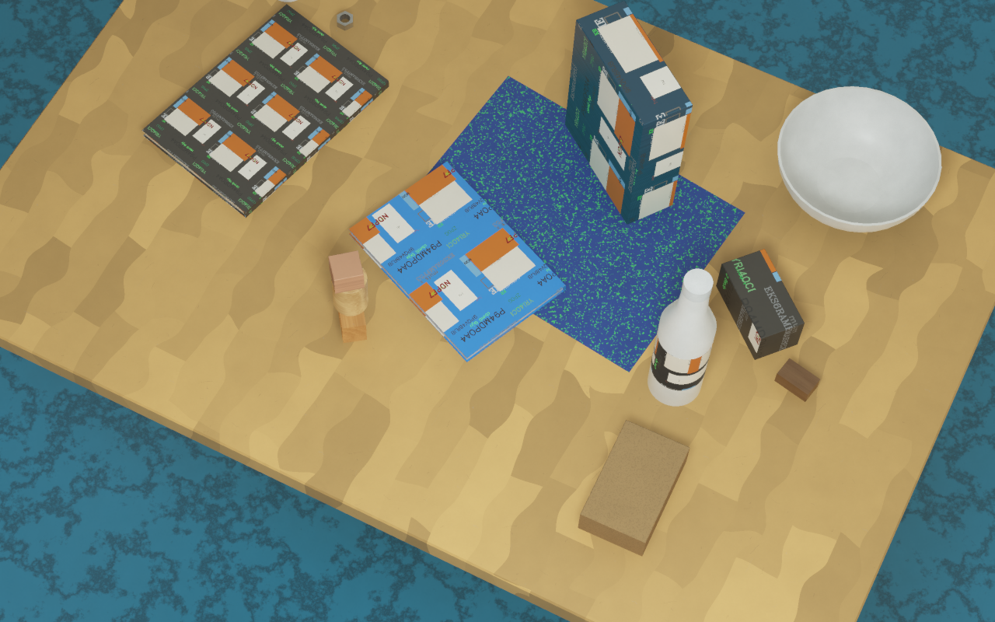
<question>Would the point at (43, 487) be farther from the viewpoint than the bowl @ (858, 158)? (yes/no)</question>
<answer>Yes</answer>
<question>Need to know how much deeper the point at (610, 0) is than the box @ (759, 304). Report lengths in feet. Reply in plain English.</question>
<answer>The point at (610, 0) is more remote from the camera than the box @ (759, 304) by 4.2 ft.</answer>
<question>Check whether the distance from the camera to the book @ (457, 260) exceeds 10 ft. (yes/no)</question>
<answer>No</answer>
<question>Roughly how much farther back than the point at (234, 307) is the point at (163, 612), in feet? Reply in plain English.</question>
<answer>The range offset of the point at (163, 612) beyond the point at (234, 307) is 2.3 ft.</answer>
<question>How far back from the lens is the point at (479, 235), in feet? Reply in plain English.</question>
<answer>The photo places the point at (479, 235) at a depth of 7.7 ft.</answer>
